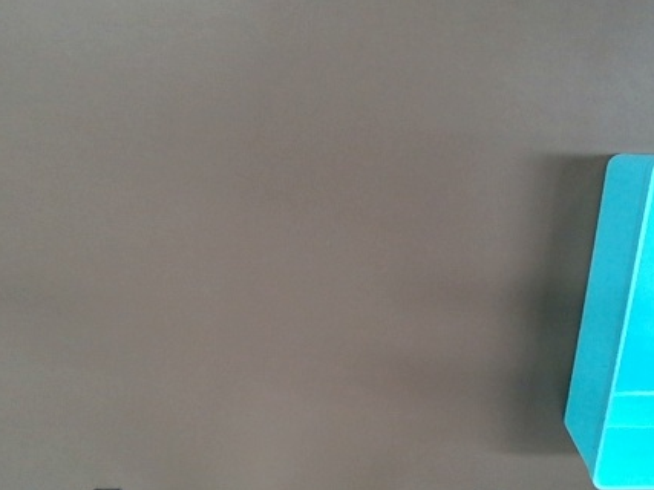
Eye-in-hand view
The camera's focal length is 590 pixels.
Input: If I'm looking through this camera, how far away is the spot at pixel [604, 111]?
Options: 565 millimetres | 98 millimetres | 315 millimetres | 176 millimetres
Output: 565 millimetres
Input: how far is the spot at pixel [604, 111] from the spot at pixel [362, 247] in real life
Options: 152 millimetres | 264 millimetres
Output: 264 millimetres
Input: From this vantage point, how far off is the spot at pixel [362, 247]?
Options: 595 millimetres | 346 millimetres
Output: 595 millimetres
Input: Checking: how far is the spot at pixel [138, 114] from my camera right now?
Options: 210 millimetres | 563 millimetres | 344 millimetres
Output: 563 millimetres
